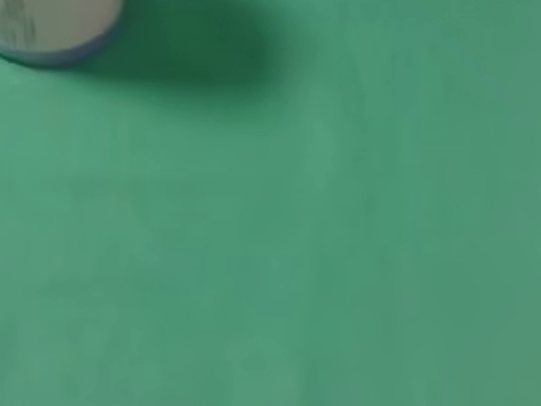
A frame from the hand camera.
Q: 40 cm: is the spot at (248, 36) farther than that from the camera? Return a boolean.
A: true
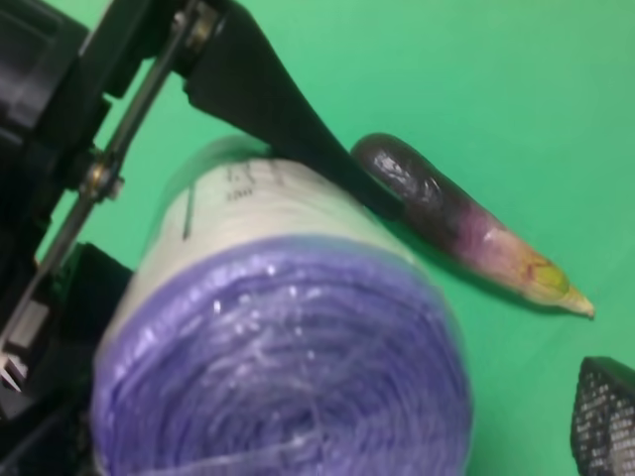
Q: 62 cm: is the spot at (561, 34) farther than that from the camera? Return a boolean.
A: false
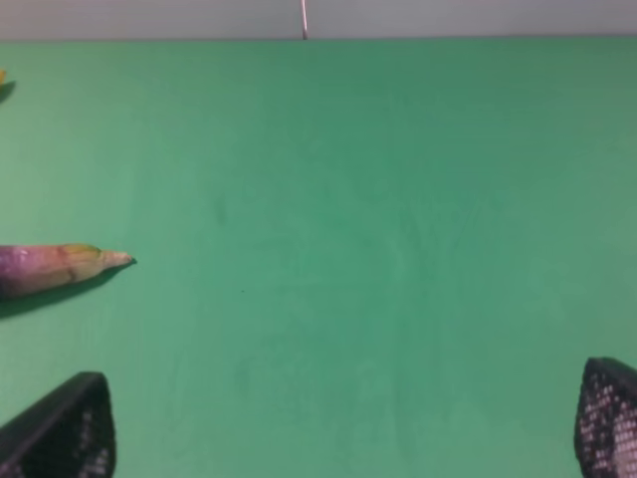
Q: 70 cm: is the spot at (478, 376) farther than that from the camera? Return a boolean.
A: false
